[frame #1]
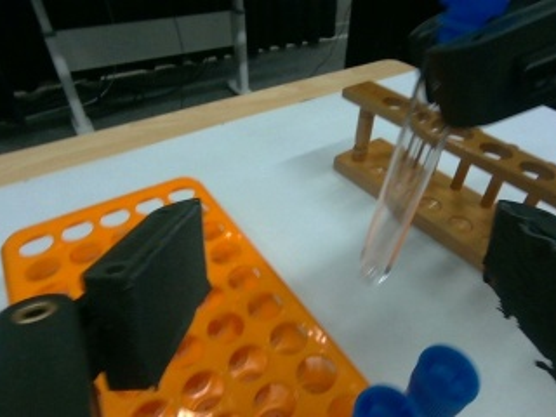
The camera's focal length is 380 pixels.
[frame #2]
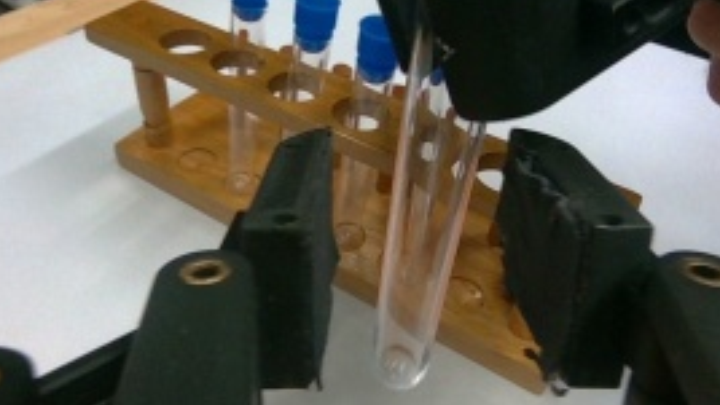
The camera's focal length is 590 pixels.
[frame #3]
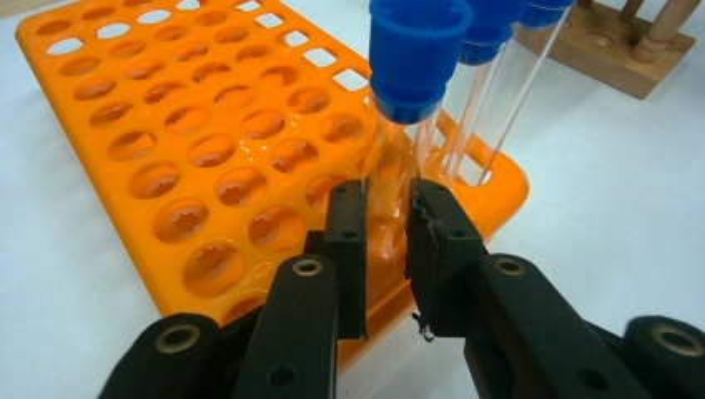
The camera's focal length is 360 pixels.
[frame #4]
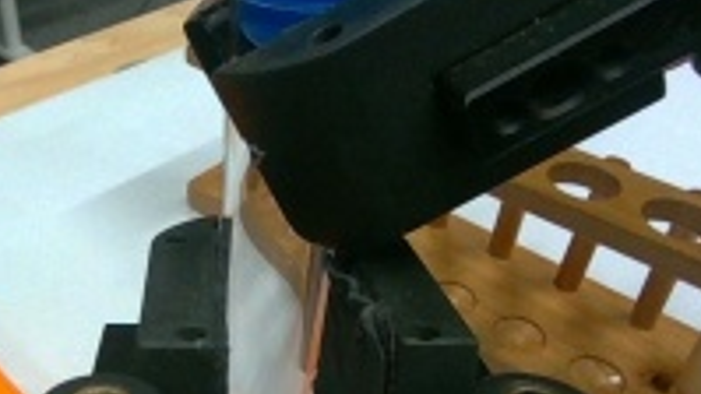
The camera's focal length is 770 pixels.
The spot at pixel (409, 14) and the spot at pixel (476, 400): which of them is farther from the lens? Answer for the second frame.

The spot at pixel (476, 400) is deeper.

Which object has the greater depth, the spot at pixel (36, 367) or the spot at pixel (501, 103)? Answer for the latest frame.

The spot at pixel (36, 367), by depth.

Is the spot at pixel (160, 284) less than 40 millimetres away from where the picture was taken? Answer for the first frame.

no

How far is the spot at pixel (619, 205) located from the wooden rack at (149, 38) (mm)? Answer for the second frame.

230 millimetres or so.

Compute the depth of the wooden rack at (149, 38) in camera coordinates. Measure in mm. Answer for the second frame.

I'd say 253 millimetres.

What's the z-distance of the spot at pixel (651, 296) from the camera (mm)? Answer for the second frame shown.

The camera is 68 millimetres from the spot at pixel (651, 296).

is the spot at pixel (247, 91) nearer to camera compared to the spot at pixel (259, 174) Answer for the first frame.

no

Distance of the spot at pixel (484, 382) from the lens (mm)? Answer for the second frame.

242 millimetres or so.

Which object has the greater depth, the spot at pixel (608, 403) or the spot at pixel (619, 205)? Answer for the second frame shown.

The spot at pixel (608, 403) is further away.

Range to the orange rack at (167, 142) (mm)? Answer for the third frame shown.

I'd say 140 millimetres.

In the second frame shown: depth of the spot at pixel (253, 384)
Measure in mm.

I'd say 57 millimetres.

